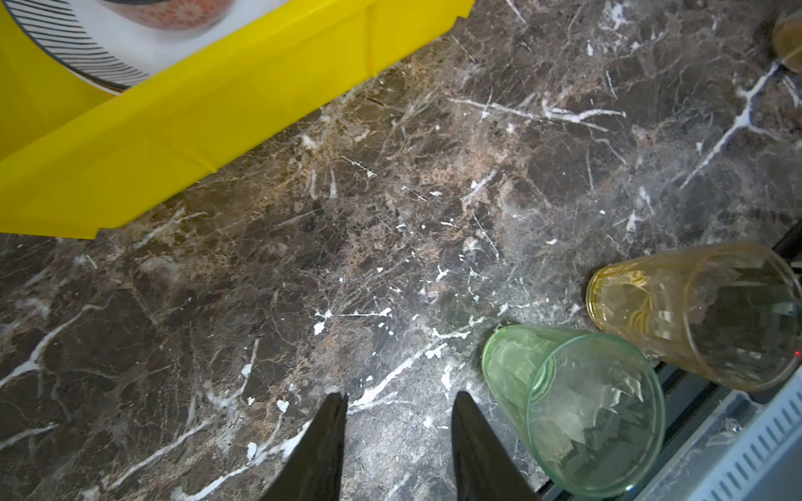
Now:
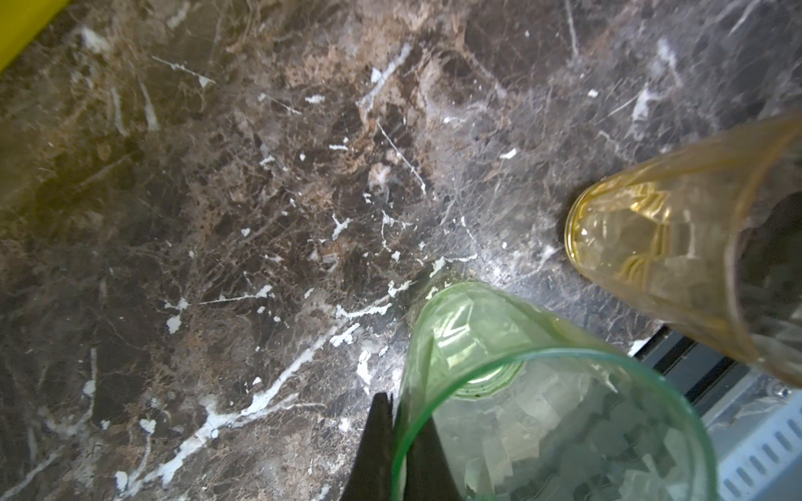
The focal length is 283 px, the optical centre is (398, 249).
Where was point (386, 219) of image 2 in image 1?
[472, 273]
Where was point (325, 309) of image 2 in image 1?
[425, 329]
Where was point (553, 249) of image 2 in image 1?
[578, 307]
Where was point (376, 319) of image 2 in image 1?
[459, 342]
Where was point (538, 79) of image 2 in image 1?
[570, 199]
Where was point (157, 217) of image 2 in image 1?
[323, 252]
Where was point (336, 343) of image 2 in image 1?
[429, 356]
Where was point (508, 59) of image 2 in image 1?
[553, 186]
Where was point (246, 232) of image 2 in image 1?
[380, 269]
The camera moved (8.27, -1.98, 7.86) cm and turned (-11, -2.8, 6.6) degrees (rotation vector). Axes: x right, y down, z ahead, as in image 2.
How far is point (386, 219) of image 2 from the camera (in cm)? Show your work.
In image 1: (472, 273)
Lens distortion: small
Corrected for the turn = (472, 273) rotated by (11, 2.8, -6.6) degrees = (487, 209)
Shift in x = 487 - 386 = 101 px
Pixels from centre = 487 - 398 = 89 px
Depth = (focal length * move right - pixels from centre * move ahead) / shift = (283 * 8.27 - 89 * 7.86) / 101 = (2340.41 - 699.54) / 101 = 1640.87 / 101 = 16.2 cm
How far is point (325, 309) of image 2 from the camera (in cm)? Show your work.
In image 1: (425, 329)
Lens distortion: small
Corrected for the turn = (425, 329) rotated by (11, 2.8, -6.6) degrees = (444, 269)
Shift in x = 444 - 325 = 119 px
Pixels from centre = 444 - 398 = 46 px
Depth = (focal length * move right - pixels from centre * move ahead) / shift = (283 * 8.27 - 46 * 7.86) / 119 = (2340.41 - 361.56) / 119 = 1978.85 / 119 = 16.6 cm
